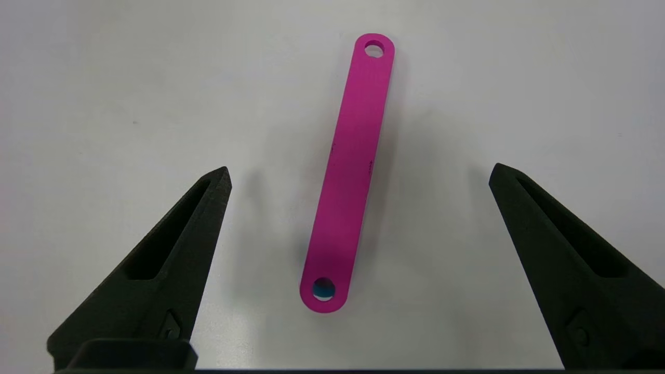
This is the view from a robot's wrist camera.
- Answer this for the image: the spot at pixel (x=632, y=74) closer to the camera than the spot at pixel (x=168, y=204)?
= No.
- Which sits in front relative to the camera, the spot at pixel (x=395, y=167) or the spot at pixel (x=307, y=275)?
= spot at pixel (x=307, y=275)
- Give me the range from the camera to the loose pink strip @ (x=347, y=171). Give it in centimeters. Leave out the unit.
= 15.0
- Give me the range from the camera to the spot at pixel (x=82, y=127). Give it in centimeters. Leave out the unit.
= 16.0
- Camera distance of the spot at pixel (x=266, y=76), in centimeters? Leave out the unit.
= 17.1
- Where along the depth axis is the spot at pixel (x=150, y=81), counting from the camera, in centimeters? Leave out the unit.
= 16.7
